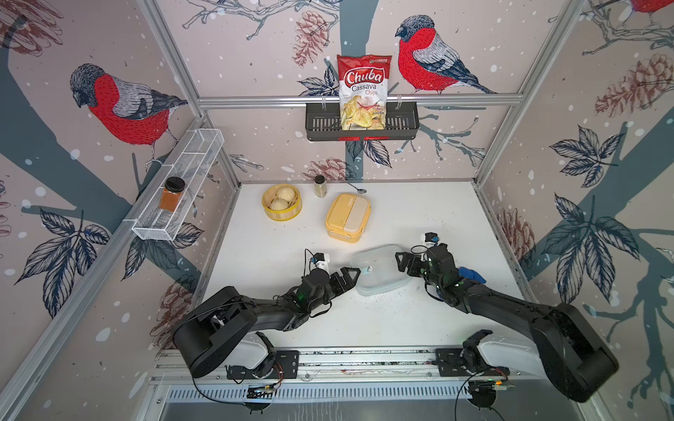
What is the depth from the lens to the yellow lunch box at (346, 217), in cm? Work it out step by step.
Opposite edges: (327, 210), (366, 224)
True size ≈ 16.4 cm
Size in the image = √((366 - 327)² + (224 - 210)²) = 41 px
Focal length ≈ 260 px
Distance = focal length × true size / size in the image = 260 × 16.4 / 41 = 104.0 cm
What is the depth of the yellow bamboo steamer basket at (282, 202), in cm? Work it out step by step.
Opposite edges: (282, 183), (282, 221)
True size ≈ 17.2 cm
Size in the image = 221 - 183 = 38 px
Distance = focal length × true size / size in the image = 260 × 17.2 / 38 = 117.7 cm
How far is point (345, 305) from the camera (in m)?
0.868
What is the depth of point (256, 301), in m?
0.540
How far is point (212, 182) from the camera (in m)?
1.096
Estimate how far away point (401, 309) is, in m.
0.856
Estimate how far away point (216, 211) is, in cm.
115.2
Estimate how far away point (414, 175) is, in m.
1.278
